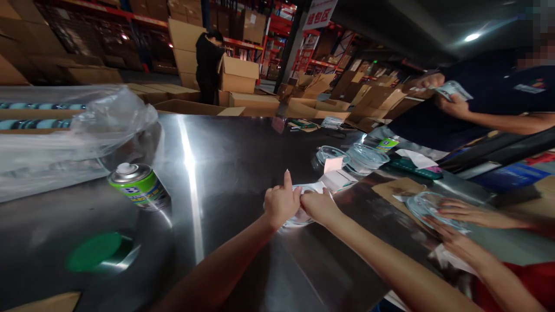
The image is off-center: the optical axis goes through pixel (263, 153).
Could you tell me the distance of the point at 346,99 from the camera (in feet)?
17.451

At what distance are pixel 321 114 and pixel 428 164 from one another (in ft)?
3.576

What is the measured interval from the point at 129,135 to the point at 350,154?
0.860 m

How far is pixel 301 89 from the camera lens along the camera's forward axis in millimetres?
3875

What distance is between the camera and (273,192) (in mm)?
341

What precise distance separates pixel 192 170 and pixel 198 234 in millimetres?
3386

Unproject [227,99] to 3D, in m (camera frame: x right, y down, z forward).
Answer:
(-0.566, -1.105, 2.126)

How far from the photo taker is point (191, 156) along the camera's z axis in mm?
3297

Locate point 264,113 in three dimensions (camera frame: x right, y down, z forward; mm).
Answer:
(2, -741, 1932)

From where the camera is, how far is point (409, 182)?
649 mm

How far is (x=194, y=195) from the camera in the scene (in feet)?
12.121

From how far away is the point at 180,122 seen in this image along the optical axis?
3.506 m

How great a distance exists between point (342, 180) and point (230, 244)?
1.373 feet

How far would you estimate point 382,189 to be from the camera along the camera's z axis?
1.863ft

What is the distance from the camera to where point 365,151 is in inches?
25.70

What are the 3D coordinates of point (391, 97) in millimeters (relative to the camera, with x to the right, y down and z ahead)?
(2578, -1492, 2772)

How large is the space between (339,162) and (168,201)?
1.923ft

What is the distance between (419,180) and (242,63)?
7.286 ft
